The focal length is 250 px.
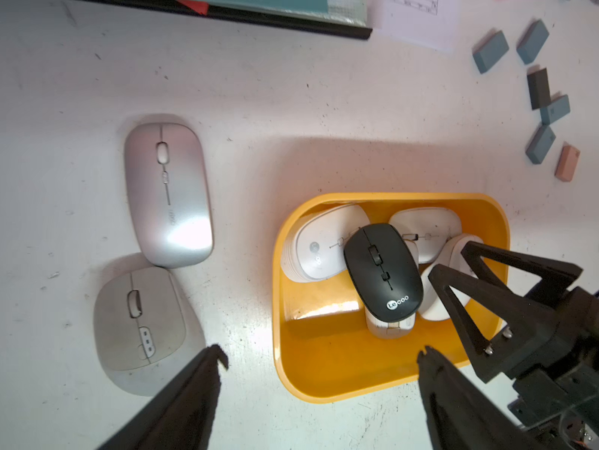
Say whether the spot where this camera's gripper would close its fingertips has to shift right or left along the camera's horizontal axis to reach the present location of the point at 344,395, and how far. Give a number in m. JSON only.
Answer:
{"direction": "right", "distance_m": 0.032}

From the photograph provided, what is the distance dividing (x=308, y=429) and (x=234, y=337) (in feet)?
0.454

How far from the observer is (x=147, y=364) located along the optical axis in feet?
0.657

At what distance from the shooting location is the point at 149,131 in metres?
0.203

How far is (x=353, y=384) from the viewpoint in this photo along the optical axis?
224 mm

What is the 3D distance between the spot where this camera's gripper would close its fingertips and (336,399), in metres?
0.149

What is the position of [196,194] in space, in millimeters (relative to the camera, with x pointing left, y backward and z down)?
(82, -211, -23)

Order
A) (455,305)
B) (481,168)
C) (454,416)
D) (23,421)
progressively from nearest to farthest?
(454,416), (455,305), (23,421), (481,168)

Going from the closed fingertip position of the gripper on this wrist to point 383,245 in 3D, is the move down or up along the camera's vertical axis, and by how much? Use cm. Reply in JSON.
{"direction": "up", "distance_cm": 3.2}

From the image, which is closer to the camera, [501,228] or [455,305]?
[455,305]

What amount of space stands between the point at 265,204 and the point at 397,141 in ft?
0.522

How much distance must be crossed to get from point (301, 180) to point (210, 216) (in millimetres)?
90

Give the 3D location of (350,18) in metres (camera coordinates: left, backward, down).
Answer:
(-0.046, -0.219, -0.172)

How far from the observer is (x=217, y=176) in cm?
23.3

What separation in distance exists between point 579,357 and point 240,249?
9.85 inches

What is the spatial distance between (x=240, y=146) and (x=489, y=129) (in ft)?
0.995

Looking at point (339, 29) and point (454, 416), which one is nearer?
point (454, 416)

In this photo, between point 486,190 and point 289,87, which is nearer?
point 289,87

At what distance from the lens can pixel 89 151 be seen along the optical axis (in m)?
0.209

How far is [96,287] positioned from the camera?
8.72 inches

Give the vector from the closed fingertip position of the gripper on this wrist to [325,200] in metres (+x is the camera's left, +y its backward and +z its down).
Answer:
(-0.012, -0.093, -0.067)

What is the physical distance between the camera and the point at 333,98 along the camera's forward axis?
248 mm

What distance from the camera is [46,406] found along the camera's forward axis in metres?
0.221

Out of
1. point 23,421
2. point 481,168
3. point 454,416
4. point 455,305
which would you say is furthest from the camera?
point 481,168

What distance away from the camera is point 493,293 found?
16.9 cm

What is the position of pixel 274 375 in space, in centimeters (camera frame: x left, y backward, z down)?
(2.5, -26.9, 14.8)

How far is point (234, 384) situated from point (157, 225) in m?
0.164
